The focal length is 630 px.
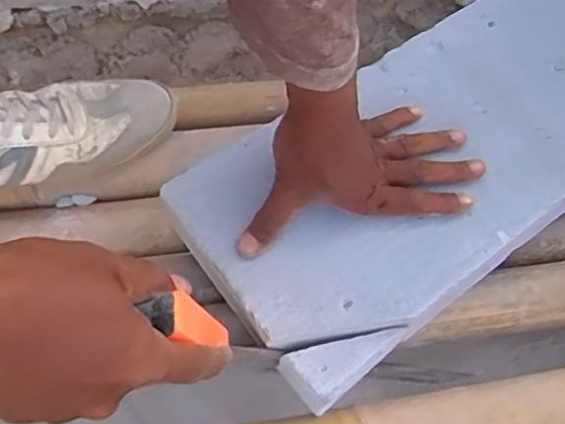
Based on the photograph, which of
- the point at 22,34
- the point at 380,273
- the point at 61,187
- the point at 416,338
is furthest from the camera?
the point at 22,34

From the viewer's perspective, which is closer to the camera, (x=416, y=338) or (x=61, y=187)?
(x=416, y=338)

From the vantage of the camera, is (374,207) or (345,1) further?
(374,207)

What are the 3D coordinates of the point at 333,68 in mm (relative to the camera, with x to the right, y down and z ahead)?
(31, -87, 378)

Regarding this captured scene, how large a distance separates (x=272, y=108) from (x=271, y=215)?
0.209 meters

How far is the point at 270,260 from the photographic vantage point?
0.472 meters

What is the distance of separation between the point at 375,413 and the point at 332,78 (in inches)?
10.26

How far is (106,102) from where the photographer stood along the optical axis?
1.868ft

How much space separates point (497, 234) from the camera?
0.474m

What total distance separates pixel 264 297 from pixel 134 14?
1.840ft

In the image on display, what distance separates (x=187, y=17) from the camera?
874mm

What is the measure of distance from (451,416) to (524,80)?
293 millimetres

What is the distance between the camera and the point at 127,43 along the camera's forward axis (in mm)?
908

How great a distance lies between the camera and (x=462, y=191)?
48.1 cm

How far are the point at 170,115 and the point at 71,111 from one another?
0.083 metres

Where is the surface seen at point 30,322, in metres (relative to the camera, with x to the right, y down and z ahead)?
(-0.105, 0.046, 0.283)

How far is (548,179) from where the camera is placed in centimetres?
49.3

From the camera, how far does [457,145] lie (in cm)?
49.7

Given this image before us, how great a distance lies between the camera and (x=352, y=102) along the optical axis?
422 mm

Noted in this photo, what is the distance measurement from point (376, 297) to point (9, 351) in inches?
9.83

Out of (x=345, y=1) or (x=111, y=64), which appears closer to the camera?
(x=345, y=1)

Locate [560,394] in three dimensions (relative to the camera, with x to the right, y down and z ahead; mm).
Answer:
(216, 142, 476)

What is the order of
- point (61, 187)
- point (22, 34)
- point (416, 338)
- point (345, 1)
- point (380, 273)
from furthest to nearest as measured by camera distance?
1. point (22, 34)
2. point (61, 187)
3. point (416, 338)
4. point (380, 273)
5. point (345, 1)
